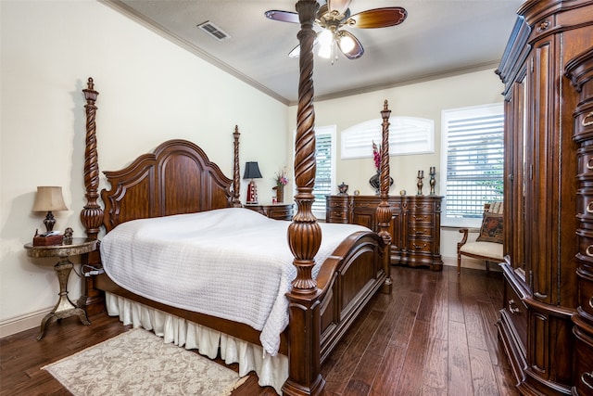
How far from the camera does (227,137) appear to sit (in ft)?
13.4

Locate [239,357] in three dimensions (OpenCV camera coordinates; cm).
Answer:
(-36, 102, 171)

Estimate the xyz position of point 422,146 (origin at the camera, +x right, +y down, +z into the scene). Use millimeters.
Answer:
(2031, -833, 4305)

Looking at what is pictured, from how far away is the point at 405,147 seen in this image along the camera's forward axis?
443 cm

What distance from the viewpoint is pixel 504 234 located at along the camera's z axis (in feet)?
7.13

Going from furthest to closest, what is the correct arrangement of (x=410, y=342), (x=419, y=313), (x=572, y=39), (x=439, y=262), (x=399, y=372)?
(x=439, y=262), (x=419, y=313), (x=410, y=342), (x=399, y=372), (x=572, y=39)

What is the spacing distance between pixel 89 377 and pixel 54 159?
5.82 feet

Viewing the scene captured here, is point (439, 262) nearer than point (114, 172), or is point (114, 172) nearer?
point (114, 172)

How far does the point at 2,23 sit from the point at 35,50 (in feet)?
0.72

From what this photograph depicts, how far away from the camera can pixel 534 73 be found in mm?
1419

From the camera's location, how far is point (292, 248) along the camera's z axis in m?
1.41

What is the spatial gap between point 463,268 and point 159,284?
4.04 m

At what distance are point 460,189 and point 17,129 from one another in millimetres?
5107

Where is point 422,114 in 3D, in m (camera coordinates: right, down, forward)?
(2.02, -1.34, 4.31)

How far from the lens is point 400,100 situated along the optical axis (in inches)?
176

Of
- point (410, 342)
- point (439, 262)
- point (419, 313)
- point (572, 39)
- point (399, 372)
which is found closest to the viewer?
point (572, 39)

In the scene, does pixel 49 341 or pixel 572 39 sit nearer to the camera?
pixel 572 39

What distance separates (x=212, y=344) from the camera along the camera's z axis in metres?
1.85

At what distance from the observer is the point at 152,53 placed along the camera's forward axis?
9.97ft

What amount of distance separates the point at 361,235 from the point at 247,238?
1.00 metres

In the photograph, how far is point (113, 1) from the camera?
2.63 meters

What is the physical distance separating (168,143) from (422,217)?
3569 mm

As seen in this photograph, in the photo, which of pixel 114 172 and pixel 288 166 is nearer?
pixel 114 172
